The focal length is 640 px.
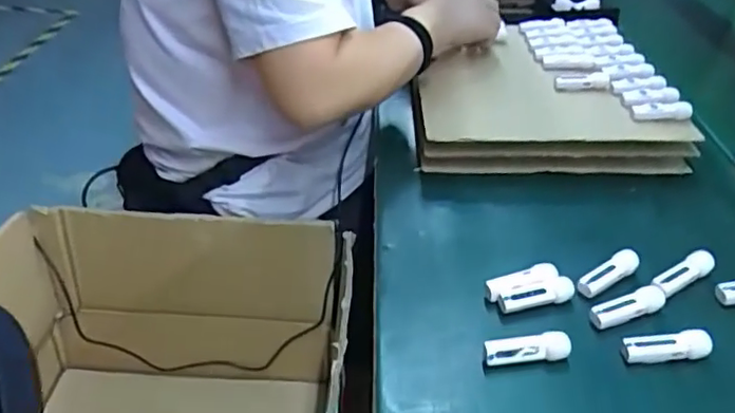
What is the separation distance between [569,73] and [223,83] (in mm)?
418

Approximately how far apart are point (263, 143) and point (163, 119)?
0.425ft

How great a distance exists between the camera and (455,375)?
18.35 inches

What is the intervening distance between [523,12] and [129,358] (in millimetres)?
839

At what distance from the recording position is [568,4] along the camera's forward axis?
3.409 feet

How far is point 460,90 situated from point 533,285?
32.0cm

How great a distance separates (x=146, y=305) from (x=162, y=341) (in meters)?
0.058

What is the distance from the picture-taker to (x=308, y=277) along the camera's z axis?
0.792 metres

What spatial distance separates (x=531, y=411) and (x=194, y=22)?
51.3 cm

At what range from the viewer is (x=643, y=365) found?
46.9 centimetres

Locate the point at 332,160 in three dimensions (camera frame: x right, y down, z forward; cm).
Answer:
(-4.5, -6.0, 82.1)

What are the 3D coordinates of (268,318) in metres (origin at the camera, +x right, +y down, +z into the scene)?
(-0.127, 0.144, 0.833)

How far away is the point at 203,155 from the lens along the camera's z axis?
2.545 feet

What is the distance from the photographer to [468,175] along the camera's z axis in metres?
0.689

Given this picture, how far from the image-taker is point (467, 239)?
591 mm

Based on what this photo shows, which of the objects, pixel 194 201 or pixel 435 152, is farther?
pixel 194 201

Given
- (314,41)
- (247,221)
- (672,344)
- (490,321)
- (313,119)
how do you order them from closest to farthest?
(672,344) < (490,321) < (314,41) < (313,119) < (247,221)

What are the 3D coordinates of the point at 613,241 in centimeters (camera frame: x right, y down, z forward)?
(21.9, 3.1, 56.4)

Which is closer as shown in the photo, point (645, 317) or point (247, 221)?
point (645, 317)

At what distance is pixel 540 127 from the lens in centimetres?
66.7

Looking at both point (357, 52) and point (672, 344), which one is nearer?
point (672, 344)

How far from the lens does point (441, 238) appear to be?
1.971 ft

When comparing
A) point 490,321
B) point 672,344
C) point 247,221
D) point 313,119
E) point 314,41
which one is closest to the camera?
point 672,344
